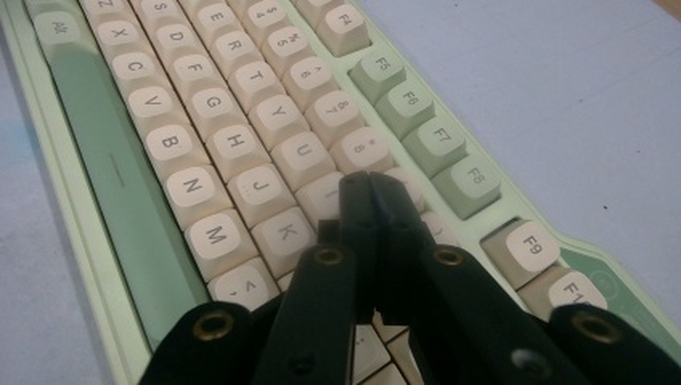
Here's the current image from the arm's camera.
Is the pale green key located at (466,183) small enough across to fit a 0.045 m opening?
Yes
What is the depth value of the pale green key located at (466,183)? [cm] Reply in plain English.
Looking through the camera, the pale green key located at (466,183) is about 11.8 cm away.
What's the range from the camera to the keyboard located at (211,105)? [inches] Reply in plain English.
The keyboard located at (211,105) lies at roughly 4.9 in from the camera.
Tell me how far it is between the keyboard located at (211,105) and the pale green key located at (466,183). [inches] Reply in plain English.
The pale green key located at (466,183) lies at a distance from the keyboard located at (211,105) of about 3.7 in.
